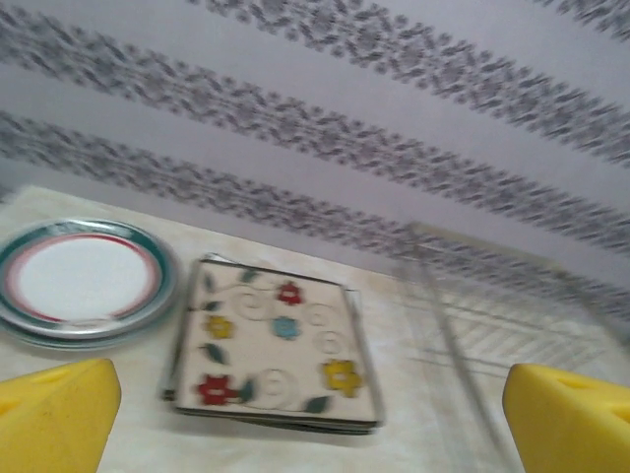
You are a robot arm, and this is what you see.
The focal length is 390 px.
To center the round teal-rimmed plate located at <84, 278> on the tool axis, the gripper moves 25.3 cm to the left and 15.4 cm down.
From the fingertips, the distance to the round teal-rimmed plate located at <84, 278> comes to 41.7 cm.
